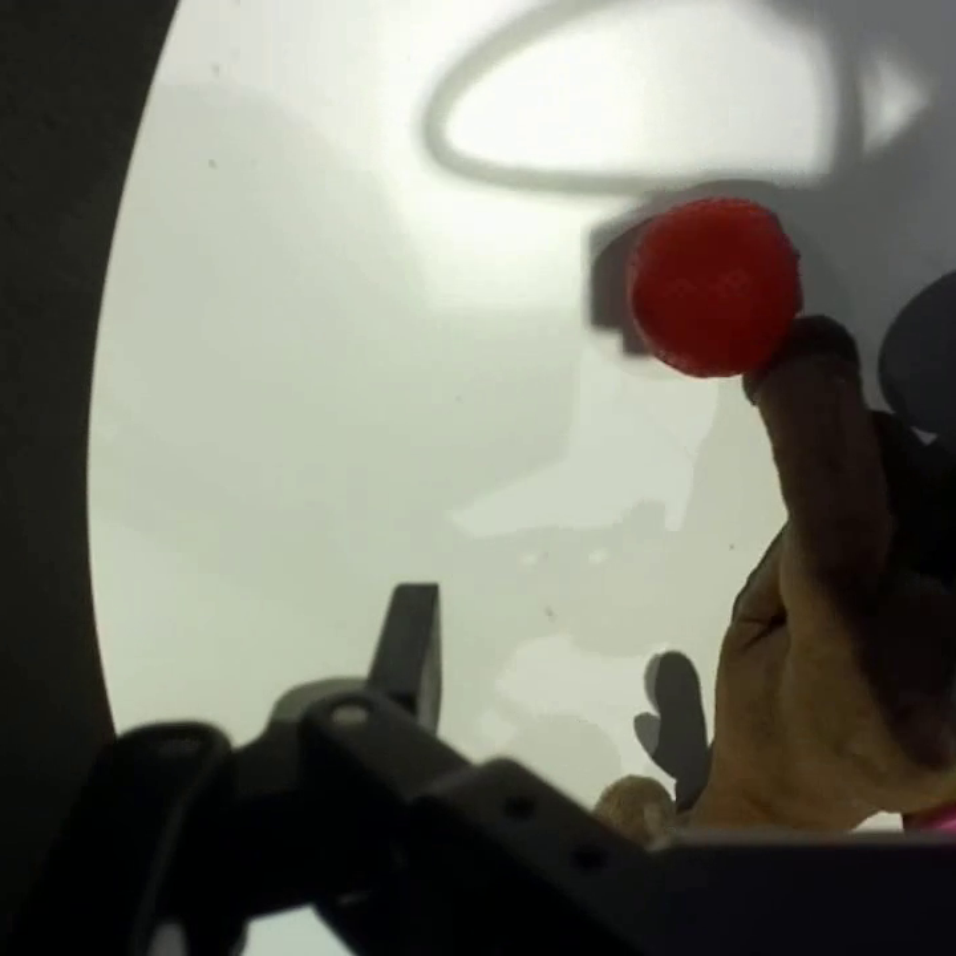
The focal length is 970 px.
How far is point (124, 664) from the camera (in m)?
0.378
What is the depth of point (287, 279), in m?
0.293
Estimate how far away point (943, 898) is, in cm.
8.8
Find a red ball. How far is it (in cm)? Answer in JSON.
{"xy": [713, 263], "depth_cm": 22.8}
